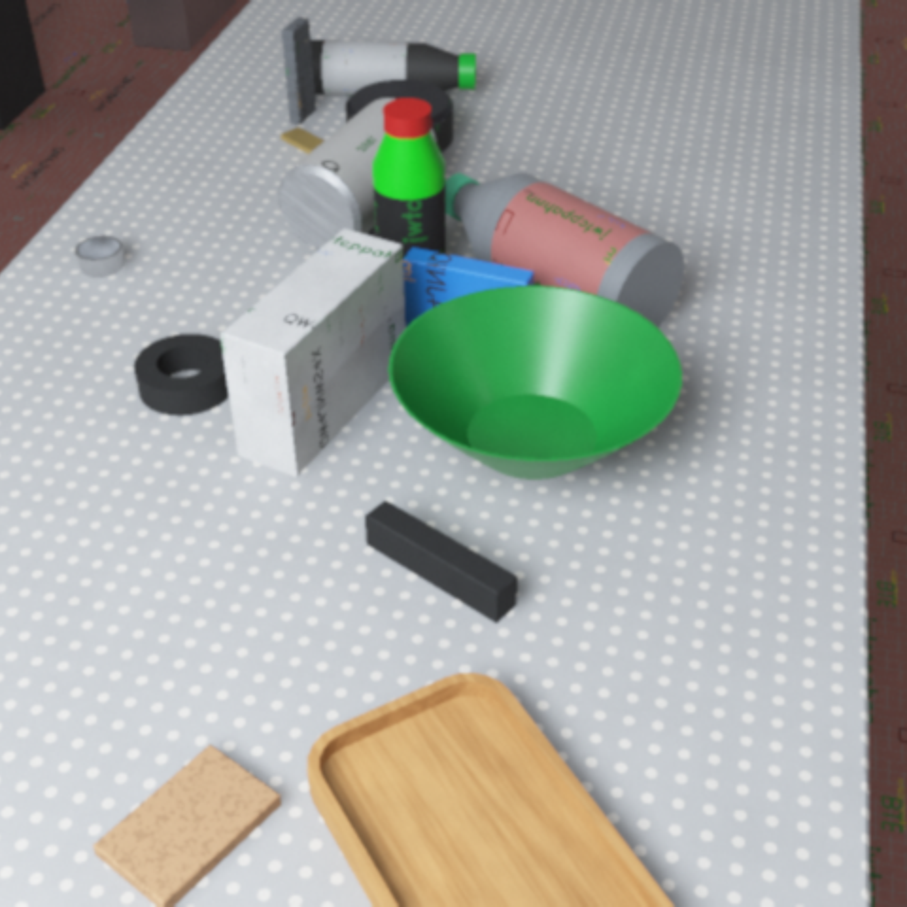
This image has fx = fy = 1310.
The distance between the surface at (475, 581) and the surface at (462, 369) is 17 centimetres.
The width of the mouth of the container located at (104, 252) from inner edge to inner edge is 3 centimetres.
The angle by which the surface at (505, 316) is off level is 50°.
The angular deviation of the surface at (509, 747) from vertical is 90°.
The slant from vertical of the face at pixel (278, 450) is 0°.
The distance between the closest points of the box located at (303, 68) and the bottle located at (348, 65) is 1 centimetre.
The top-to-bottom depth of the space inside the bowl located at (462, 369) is 5 centimetres.
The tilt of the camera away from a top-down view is 50°.
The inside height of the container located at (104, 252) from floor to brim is 1 centimetre.
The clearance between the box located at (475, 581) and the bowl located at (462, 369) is 4 centimetres.
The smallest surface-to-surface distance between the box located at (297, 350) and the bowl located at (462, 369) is 2 centimetres.
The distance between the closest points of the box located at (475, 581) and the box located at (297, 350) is 7 centimetres.
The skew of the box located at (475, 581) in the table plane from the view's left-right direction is 40°.
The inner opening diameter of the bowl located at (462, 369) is 16 centimetres.
